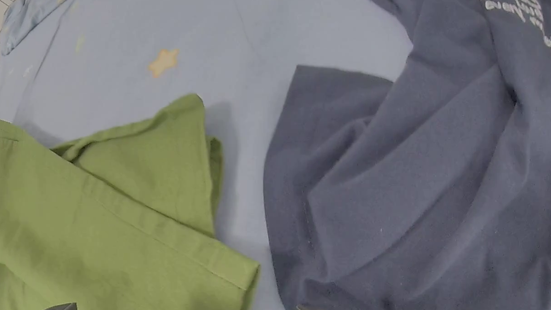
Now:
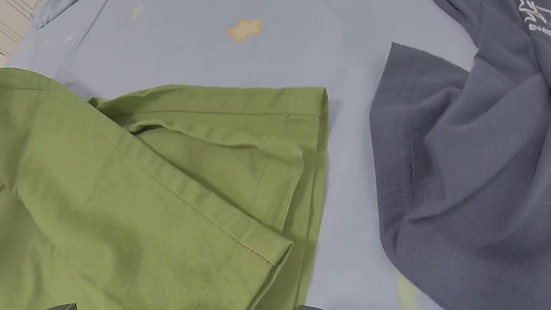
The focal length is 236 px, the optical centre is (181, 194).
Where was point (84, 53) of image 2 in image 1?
[38, 89]
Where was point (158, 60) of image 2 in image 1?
[92, 101]
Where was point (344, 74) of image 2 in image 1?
[247, 107]
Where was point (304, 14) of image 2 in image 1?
[218, 38]
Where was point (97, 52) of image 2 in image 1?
[47, 89]
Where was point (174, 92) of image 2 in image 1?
[94, 145]
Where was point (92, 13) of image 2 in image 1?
[46, 42]
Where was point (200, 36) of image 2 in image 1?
[125, 73]
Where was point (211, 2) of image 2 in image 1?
[139, 31]
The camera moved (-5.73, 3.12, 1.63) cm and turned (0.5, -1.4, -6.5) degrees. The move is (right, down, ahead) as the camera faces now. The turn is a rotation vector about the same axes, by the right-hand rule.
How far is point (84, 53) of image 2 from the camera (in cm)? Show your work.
Match in image 1: (38, 89)
Lens distortion: too large to triangulate
Depth ≈ 35.0 cm
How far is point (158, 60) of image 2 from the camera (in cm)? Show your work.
Match in image 1: (92, 101)
Lens distortion: too large to triangulate
Depth ≈ 23.2 cm
